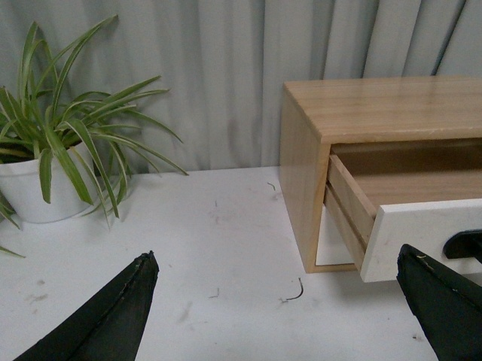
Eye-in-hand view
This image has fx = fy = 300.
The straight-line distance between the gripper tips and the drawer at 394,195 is 33.3 centimeters.
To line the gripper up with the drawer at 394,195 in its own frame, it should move 18.6 centimeters to the right and 13.1 centimeters down.
